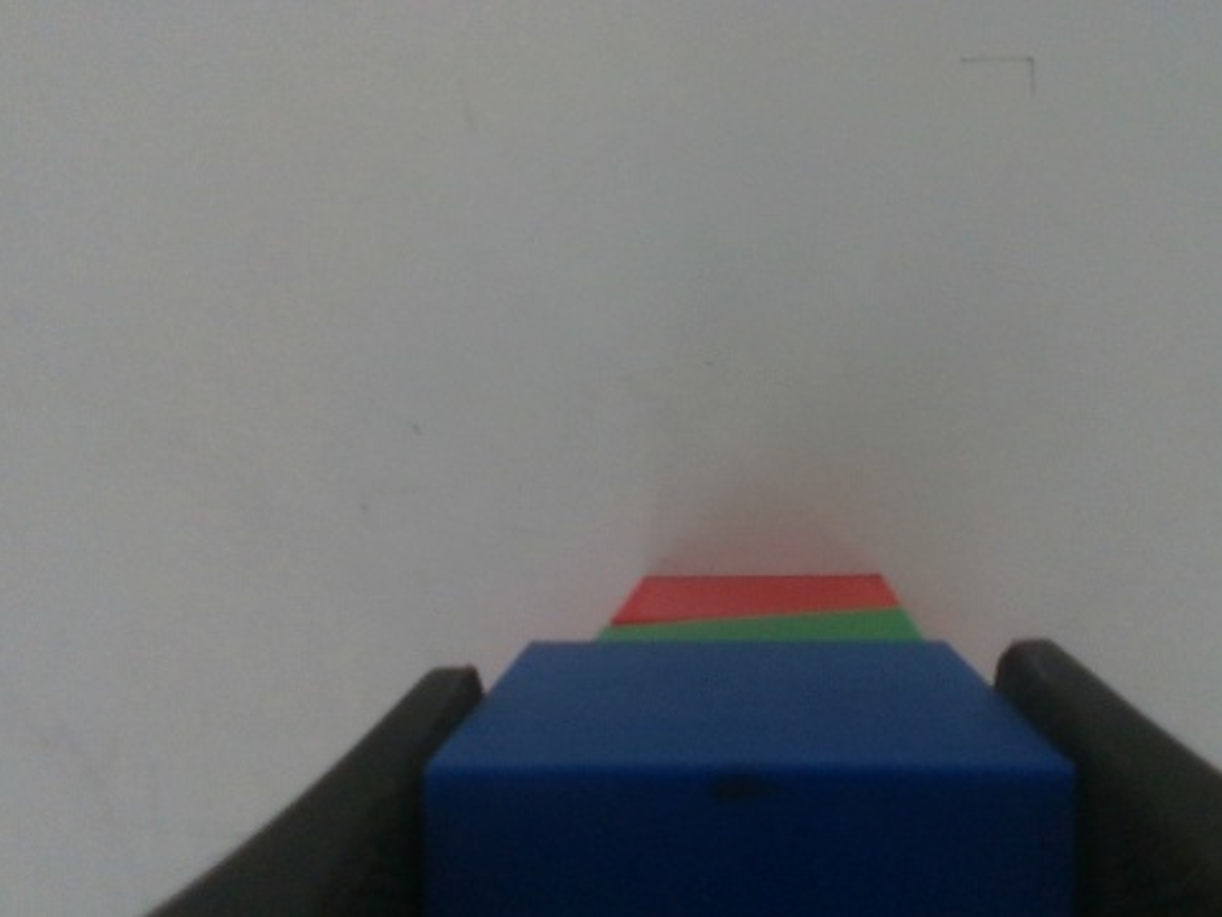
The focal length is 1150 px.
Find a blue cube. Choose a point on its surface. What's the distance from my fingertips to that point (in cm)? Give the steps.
Where the fingertips would meet: pixel (755, 759), depth: about 11.9 cm
Blue cube: pixel (670, 778), depth: about 10.5 cm
Ahead = object depth - fingertip depth = 10.5 - 11.9 = -1.4 cm
Right of the fingertips: about -0.8 cm
Down from the fingertips: about -0.2 cm
Total distance = sqrt(ahead^2 + right^2 + down^2) = sqrt((-1.4)^2 + (-0.8)^2 + (-0.2)^2) = 1.6 cm
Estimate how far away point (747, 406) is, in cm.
24.6
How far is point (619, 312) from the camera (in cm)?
24.0
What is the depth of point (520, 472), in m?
0.24
